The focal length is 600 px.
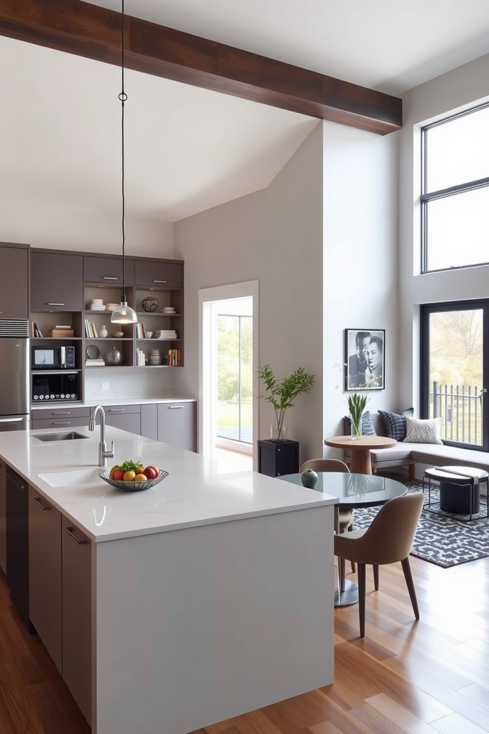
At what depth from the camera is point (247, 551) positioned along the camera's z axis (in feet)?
7.68

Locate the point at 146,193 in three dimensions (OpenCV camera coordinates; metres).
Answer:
(-1.21, -2.15, 7.43)

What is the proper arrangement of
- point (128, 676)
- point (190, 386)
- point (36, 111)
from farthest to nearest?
point (190, 386), point (36, 111), point (128, 676)

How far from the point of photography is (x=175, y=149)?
21.1 feet

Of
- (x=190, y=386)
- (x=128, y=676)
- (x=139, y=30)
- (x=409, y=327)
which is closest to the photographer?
(x=128, y=676)

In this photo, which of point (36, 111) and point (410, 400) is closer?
point (36, 111)

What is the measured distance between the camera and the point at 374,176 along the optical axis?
259 inches

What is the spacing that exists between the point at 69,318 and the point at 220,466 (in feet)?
16.4

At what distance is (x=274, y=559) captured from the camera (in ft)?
7.90

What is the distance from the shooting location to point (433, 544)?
14.6 feet

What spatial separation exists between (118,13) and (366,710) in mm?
4798

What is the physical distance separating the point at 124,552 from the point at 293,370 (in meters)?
4.58

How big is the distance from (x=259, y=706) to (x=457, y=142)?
19.4ft

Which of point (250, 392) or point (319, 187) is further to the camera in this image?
point (250, 392)

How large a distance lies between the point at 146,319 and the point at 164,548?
6504 millimetres

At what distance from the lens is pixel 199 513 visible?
2.29m

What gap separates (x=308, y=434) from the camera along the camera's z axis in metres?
6.36

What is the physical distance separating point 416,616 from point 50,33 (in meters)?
4.53

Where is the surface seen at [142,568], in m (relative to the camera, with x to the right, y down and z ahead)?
(-0.36, 0.71, 2.11)

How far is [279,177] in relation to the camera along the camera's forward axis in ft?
21.7

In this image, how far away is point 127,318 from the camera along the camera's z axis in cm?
377

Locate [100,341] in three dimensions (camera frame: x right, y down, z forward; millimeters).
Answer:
(-1906, -342, 7945)
